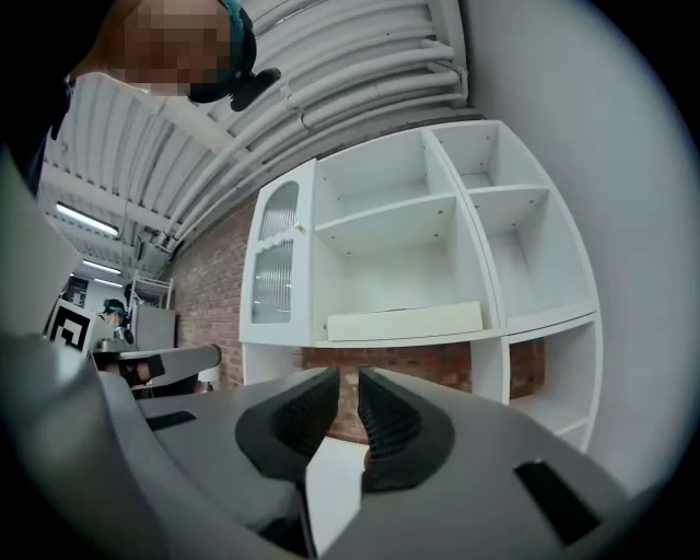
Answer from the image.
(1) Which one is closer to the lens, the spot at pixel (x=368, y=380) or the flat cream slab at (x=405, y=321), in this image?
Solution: The spot at pixel (x=368, y=380) is the nearer one.
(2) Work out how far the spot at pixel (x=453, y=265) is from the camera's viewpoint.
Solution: Roughly 18.3 inches.
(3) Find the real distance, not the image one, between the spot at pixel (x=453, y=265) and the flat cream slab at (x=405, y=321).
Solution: Somewhere around 11.3 inches.
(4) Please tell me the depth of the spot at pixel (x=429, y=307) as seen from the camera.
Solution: Depth: 12.0 inches.
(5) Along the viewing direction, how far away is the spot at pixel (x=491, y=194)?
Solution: Close to 11.8 inches.
